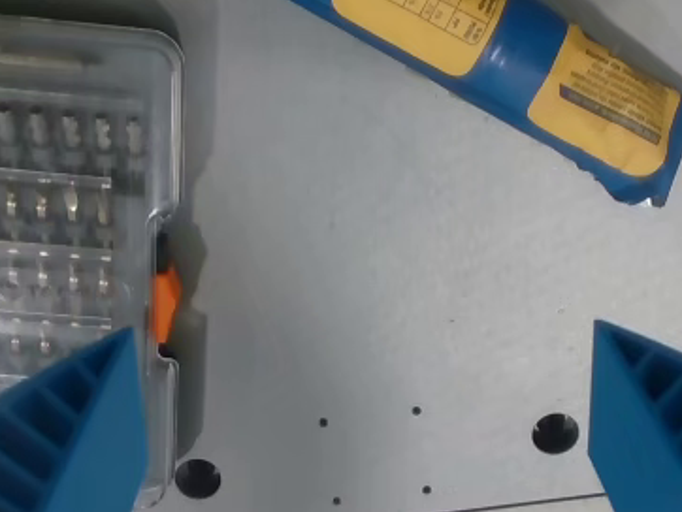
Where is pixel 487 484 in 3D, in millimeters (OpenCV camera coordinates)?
(57, 90, 441)

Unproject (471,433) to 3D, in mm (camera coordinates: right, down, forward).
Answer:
(50, 69, 433)

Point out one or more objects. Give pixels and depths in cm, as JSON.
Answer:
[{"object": "rolled blue bag", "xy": [477, 34], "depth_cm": 35.3}, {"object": "bench", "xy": [387, 281], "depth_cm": 41.2}]

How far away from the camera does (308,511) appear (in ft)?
1.465

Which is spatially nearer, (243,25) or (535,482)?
(243,25)

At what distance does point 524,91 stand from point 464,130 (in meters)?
0.037

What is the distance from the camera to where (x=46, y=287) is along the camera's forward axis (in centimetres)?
39.2

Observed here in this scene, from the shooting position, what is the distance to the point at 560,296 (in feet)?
1.353

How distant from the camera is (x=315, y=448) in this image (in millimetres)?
437

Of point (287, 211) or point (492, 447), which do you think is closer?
point (287, 211)

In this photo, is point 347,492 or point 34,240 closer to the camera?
point 34,240

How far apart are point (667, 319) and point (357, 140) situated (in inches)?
5.20

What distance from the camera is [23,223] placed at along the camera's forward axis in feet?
1.261

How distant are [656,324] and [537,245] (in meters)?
0.055

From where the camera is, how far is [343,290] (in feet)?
1.358

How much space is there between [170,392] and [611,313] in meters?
0.164

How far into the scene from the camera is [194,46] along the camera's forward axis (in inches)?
15.13

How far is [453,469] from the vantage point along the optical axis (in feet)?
1.439
